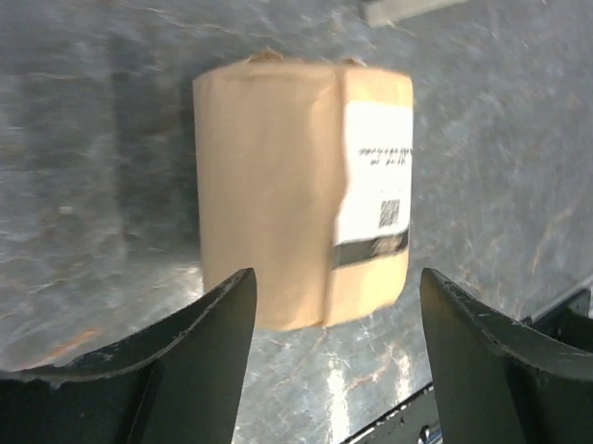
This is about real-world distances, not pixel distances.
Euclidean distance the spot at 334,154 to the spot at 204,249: 76 millimeters
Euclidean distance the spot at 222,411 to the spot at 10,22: 185 millimeters
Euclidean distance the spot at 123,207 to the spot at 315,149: 112 millimeters
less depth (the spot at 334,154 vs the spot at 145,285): the spot at 334,154
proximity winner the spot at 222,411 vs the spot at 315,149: the spot at 222,411
